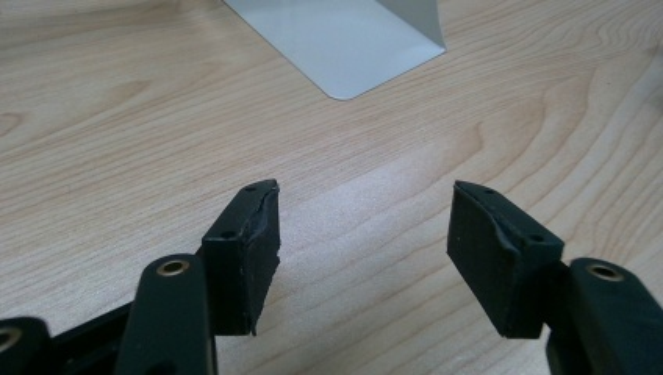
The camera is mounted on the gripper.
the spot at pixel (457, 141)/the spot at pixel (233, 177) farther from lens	spot at pixel (457, 141)
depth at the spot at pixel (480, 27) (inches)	8.8
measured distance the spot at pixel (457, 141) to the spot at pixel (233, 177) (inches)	4.1
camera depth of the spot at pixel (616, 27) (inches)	9.6
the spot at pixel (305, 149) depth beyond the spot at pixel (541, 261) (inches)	3.2
